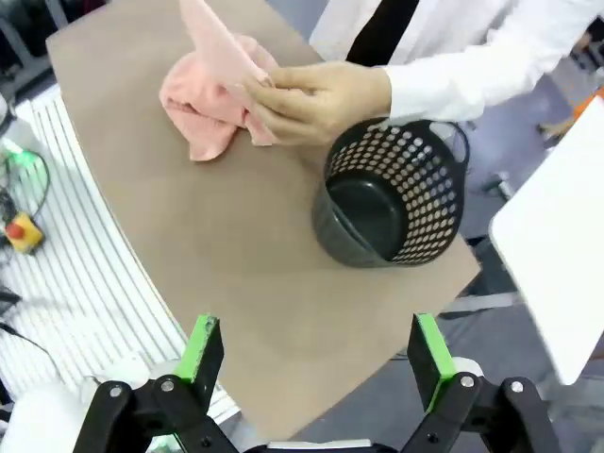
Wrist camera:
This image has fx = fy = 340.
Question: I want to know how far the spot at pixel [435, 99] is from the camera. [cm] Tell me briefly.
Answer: Measured from the camera, the spot at pixel [435, 99] is 42.6 centimeters away.

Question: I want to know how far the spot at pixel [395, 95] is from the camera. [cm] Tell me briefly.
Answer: Measured from the camera, the spot at pixel [395, 95] is 40.0 centimeters away.

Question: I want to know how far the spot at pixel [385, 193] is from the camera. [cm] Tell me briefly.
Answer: Measured from the camera, the spot at pixel [385, 193] is 70.4 centimeters away.

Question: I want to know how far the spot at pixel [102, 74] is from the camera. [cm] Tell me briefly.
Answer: Measured from the camera, the spot at pixel [102, 74] is 67.4 centimeters away.

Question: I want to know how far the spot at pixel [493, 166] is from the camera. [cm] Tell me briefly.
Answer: Measured from the camera, the spot at pixel [493, 166] is 190.4 centimeters away.

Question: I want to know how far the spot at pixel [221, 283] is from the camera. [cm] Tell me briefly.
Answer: Measured from the camera, the spot at pixel [221, 283] is 61.6 centimeters away.

